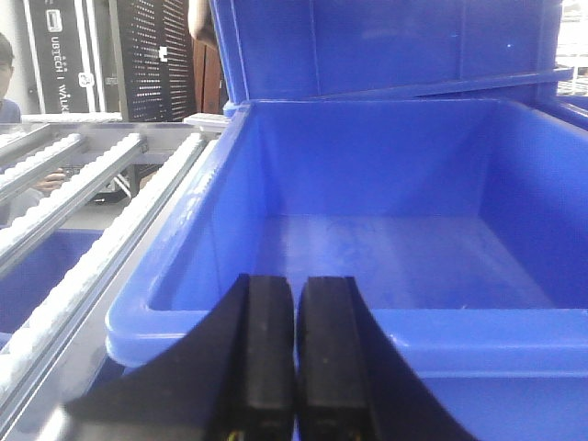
Question: Say the depth of the surface at column 415, row 190.
Answer: 62.3 centimeters or so.

Question: If I drew a straight line from the surface at column 480, row 394 to the surface at column 209, row 271, how long would it be?
Answer: Close to 17.6 centimeters.

Question: Estimate the distance that separates the surface at column 290, row 312 and the surface at column 363, row 355.
Answer: 2.2 centimeters or so.

